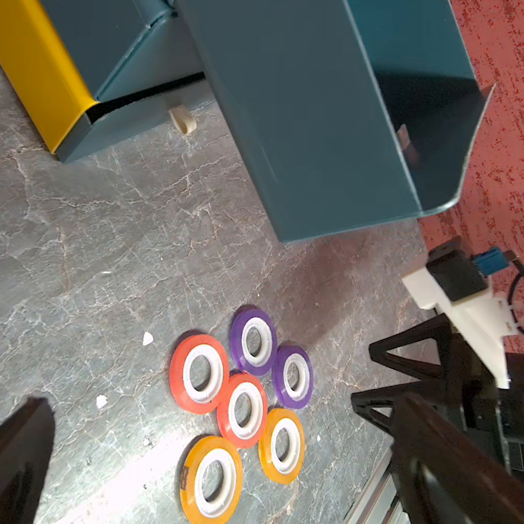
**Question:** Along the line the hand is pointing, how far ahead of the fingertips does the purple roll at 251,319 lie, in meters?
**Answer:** about 0.189 meters

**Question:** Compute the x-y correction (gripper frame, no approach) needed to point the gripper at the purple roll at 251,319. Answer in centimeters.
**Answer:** 2.7 centimeters right; 14.2 centimeters down

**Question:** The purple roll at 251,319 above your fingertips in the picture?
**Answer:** yes

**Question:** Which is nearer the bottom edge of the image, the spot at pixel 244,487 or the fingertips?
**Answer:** the spot at pixel 244,487

